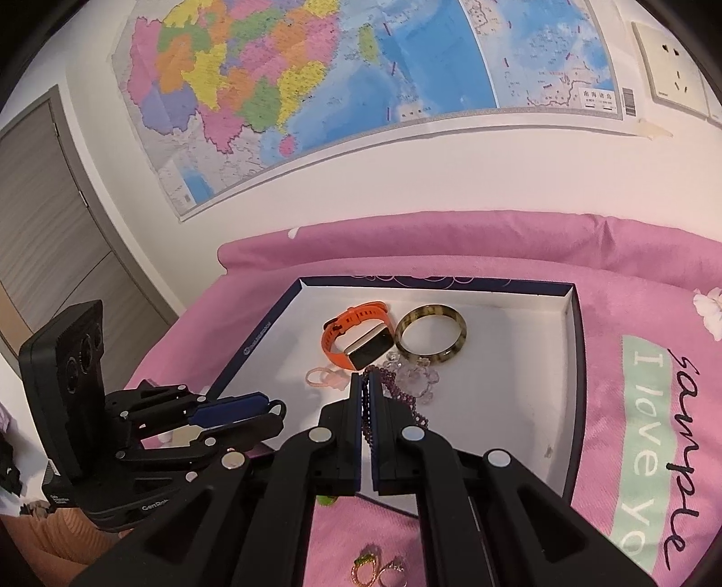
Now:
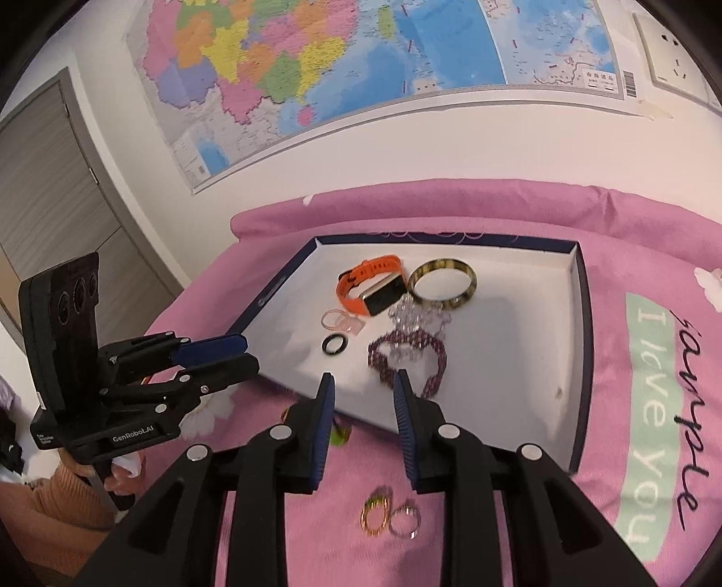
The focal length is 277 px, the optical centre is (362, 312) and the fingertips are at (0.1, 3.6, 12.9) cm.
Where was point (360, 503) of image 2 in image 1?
[350, 559]
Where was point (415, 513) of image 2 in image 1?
[403, 569]
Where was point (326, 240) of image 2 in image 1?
[310, 281]
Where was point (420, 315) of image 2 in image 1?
[406, 373]
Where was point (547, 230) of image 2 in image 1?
[541, 269]
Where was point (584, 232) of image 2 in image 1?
[579, 268]
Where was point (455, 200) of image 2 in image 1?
[445, 235]
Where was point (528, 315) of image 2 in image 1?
[520, 368]
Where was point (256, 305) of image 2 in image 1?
[241, 354]
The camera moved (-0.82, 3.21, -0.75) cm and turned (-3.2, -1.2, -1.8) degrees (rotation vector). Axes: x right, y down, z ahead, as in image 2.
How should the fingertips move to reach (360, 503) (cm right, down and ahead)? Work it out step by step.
Match in image 1: (350, 559)
Lens distortion: too large to triangulate
Estimated depth ~ 13.6 cm
Right of the camera ~ -0.1 cm
Down from the camera ~ 11.3 cm
From the fingertips = (right, down, depth) - fingertips = (-0.1, 11.3, 13.6) - (0.1, 3.6, 12.9) = (-0.2, 7.7, 0.7) cm
Would closing now pinch that exact spot? no
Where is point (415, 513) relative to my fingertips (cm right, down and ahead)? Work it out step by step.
Match in image 1: (403, 569)
Lens distortion: too large to triangulate
Estimated depth ~ 12.2 cm
Right of the camera ~ 2.9 cm
Down from the camera ~ 11.1 cm
From the fingertips = (right, down, depth) - fingertips = (2.9, 11.1, 12.2) - (0.1, 3.6, 12.9) = (2.8, 7.5, -0.7) cm
Would closing now pinch that exact spot? no
